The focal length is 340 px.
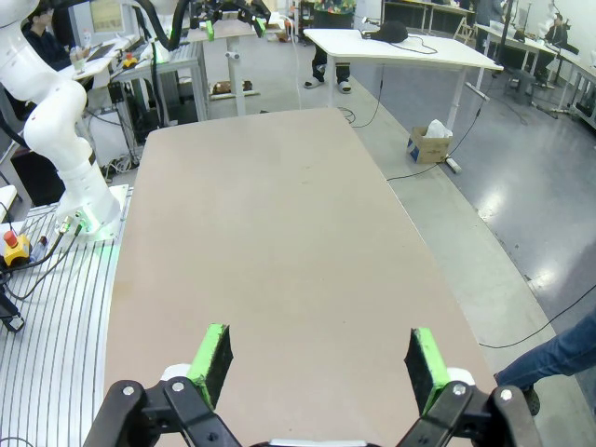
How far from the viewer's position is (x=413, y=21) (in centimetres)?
536.8

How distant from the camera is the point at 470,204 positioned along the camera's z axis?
2.10 meters

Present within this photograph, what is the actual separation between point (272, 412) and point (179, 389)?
38.8 cm

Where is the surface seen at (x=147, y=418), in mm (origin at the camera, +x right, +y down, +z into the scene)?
(-45, 55, 85)

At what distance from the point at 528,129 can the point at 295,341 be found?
154.37 inches

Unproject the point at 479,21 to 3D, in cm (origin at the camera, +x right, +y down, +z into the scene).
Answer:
(251.9, -298.0, 342.3)

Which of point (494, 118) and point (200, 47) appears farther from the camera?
point (494, 118)

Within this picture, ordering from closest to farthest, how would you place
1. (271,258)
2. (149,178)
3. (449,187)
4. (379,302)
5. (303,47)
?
(379,302), (271,258), (149,178), (449,187), (303,47)

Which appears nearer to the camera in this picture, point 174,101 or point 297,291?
point 297,291

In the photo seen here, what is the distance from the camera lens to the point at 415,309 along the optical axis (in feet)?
1.74

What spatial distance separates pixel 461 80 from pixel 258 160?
1983 millimetres

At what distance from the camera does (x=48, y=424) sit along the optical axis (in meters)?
0.48

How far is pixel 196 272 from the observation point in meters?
0.59

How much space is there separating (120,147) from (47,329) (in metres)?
1.99

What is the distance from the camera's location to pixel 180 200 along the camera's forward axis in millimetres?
724

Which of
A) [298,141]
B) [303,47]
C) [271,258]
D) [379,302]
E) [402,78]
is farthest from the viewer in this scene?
[303,47]

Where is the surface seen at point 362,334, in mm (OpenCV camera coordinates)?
(105, 152, 504)

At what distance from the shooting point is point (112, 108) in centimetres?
210.8

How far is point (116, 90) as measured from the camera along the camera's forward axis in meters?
2.00

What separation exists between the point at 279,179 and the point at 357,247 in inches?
10.32

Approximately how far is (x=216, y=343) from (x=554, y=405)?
1.82 meters

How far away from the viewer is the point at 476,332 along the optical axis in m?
1.45

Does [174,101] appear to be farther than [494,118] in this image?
No
